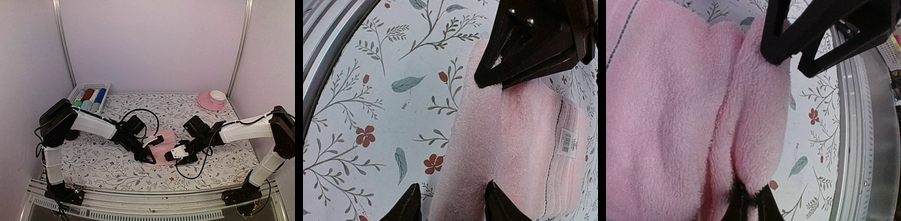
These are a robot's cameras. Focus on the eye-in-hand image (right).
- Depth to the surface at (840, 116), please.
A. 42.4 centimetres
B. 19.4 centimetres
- B.
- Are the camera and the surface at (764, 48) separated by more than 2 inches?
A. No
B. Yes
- B.
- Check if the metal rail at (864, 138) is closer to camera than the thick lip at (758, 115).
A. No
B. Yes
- A.
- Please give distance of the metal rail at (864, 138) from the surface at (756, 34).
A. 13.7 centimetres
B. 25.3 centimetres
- B.
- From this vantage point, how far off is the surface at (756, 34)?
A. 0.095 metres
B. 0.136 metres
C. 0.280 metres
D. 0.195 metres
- A.
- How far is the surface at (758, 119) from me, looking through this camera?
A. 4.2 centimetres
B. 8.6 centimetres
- B.
